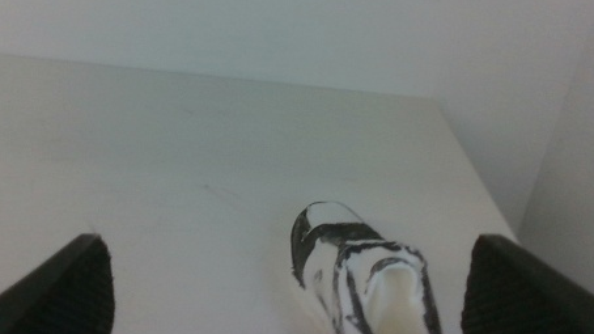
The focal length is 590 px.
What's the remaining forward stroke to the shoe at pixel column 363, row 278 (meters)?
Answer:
About 0.130 m.
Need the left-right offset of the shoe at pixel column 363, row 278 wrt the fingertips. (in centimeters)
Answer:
4.1 cm right.
